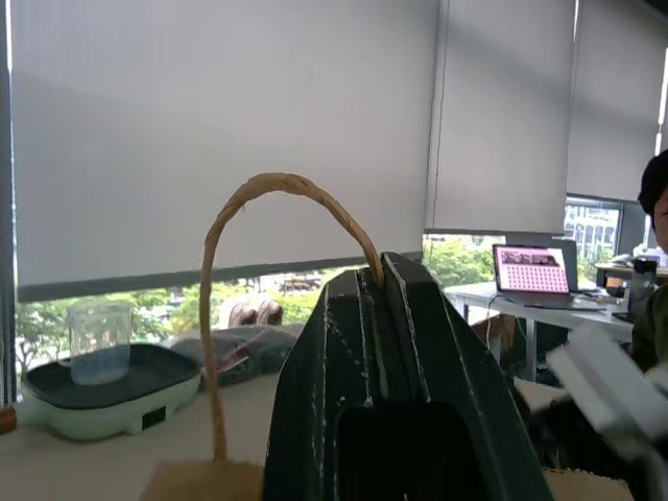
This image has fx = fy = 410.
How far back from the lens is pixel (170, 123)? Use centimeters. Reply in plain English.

Seen from the camera, pixel (170, 123) lies at a depth of 74.6 centimeters.

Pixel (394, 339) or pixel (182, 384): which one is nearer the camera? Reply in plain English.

Of pixel (394, 339) and pixel (182, 384), nearest the camera position is pixel (394, 339).

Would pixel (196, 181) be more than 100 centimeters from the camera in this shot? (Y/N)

N

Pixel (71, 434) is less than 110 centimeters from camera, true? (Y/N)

Y

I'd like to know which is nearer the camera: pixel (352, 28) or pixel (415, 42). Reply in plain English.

Depth-wise, of pixel (352, 28) and pixel (415, 42), the nearer is pixel (352, 28).

